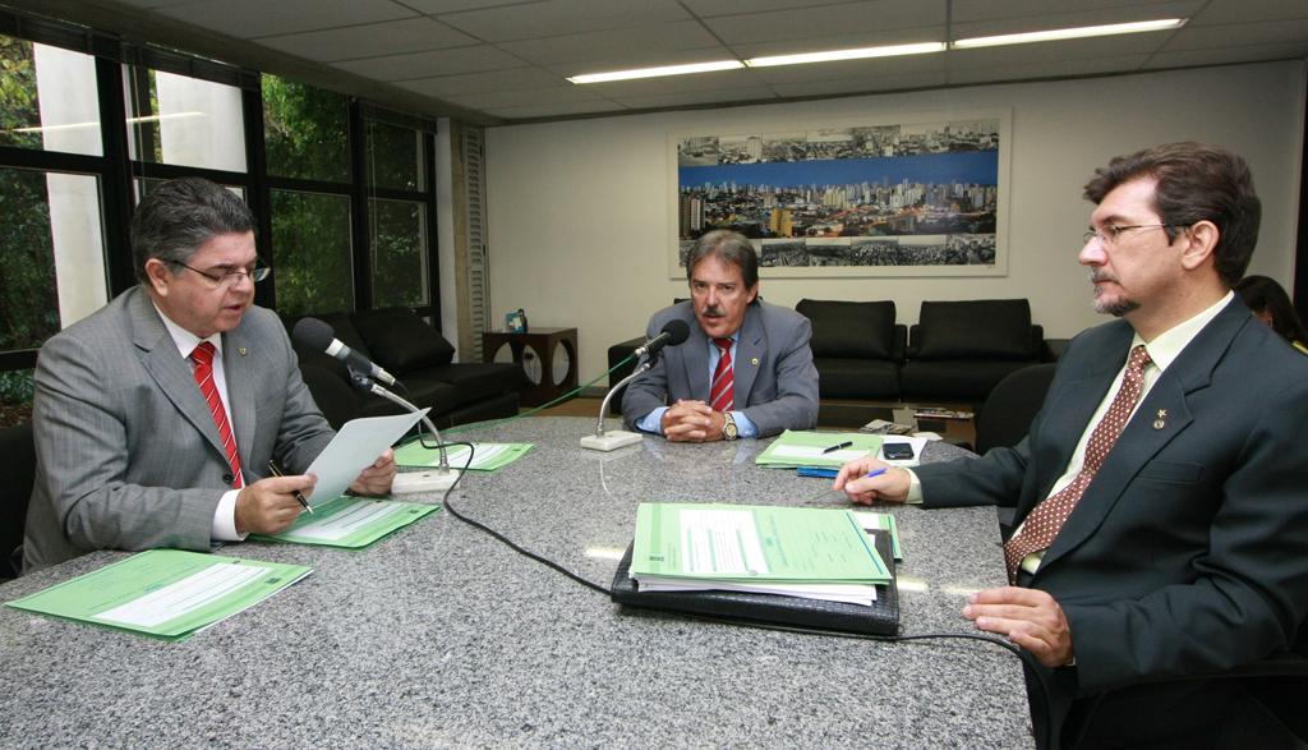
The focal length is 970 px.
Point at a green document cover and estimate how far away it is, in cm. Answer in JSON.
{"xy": [754, 544], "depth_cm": 119.7}
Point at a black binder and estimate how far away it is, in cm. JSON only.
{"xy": [774, 602], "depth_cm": 106.5}
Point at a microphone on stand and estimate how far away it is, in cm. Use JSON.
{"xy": [369, 383], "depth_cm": 165.3}
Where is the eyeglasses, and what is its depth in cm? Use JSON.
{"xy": [1118, 231], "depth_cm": 136.4}
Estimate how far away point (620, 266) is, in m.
5.69
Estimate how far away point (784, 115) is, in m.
5.21
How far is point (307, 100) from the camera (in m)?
4.59
